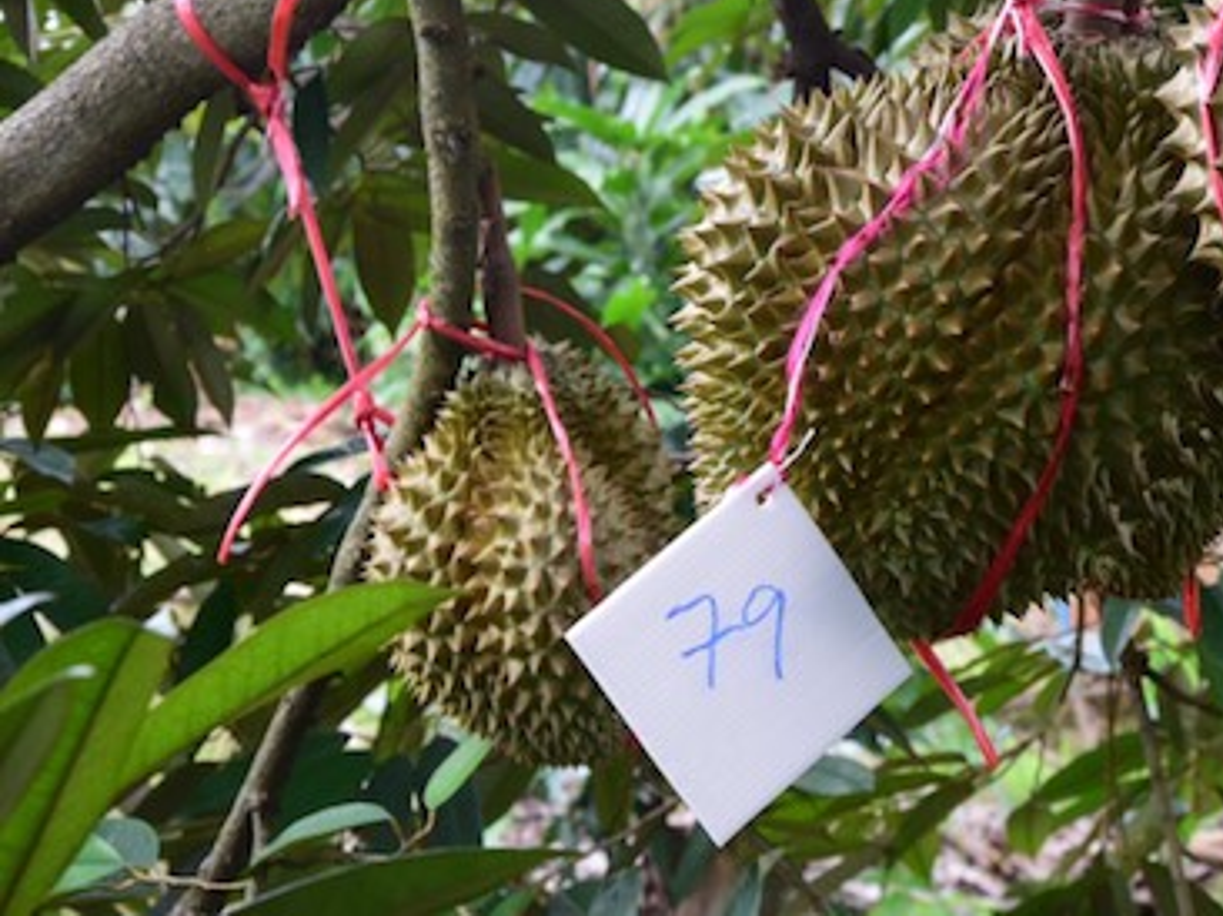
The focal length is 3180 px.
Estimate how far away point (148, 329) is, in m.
1.848
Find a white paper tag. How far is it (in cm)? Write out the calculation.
Location: (740, 653)
Endpoints: (696, 817), (783, 486)
Size in pixels = √((783 - 696)² + (817 - 486)²) = 342 px
Physical size ≈ 11.4 cm
Depth = focal length × physical size / size in pixels = 3180 × 11.4 / 342 = 106.0 cm
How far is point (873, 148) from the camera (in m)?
1.119
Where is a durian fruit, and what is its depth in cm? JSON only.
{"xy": [977, 339], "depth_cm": 109.8}
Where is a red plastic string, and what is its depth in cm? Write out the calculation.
Location: (1070, 329)
Endpoints: (977, 623), (1037, 21)
Size in pixels = √((1037 - 977)² + (623 - 21)²) = 605 px
Physical size ≈ 20.6 cm
Depth = focal length × physical size / size in pixels = 3180 × 20.6 / 605 = 108.3 cm
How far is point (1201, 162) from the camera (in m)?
1.069
